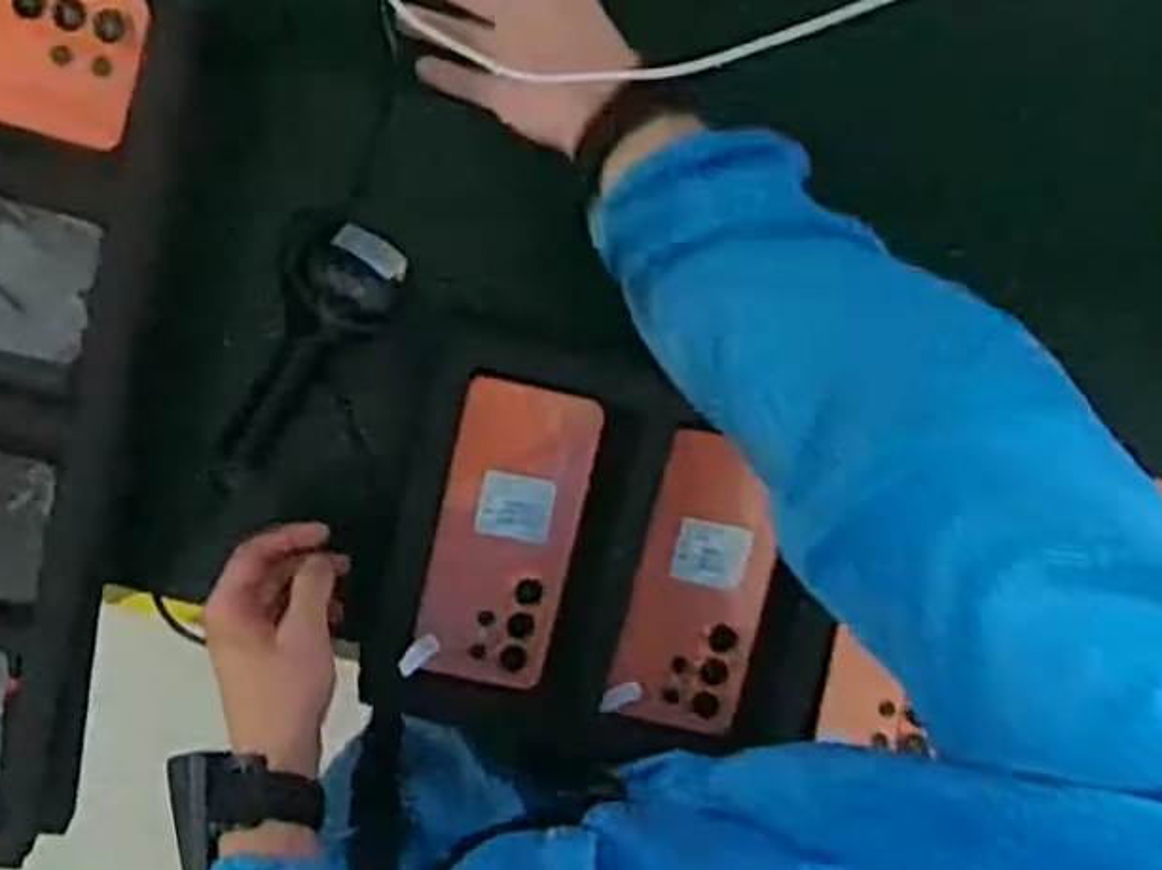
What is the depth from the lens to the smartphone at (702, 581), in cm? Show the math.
Opposite edges: (729, 442), (656, 725)
Real size across the line of sight ~ 16.4 cm
Apparent size = sqrt((729 - 656)**2 + (725 - 442)**2) = 292 px
Focal length ~ 1200 px
Distance from the camera = focal length * real size / apparent size = 1200 * 16.4 / 292 = 67.4 cm
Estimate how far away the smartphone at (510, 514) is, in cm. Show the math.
Opposite edges: (539, 388), (472, 681)
Real size across the line of sight ~ 16.7 cm
Apparent size = sqrt((539 - 472)**2 + (681 - 388)**2) = 301 px
Distance from the camera = focal length * real size / apparent size = 1200 * 16.7 / 301 = 66.6 cm
